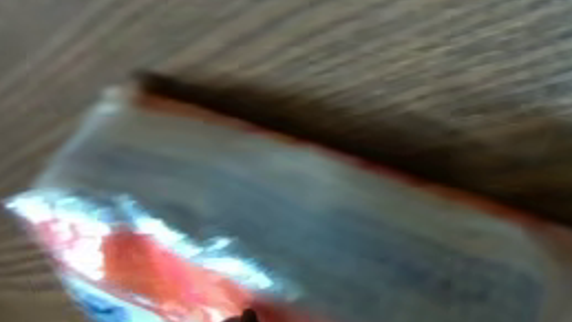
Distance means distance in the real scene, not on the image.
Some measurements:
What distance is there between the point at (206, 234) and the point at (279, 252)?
roughly 1.0 cm
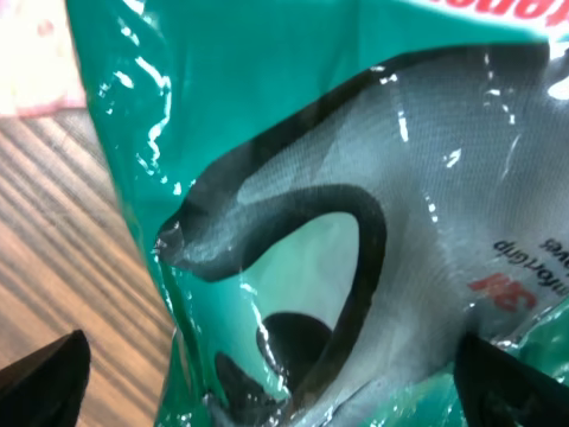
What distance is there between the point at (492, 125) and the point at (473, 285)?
roughly 3.2 cm
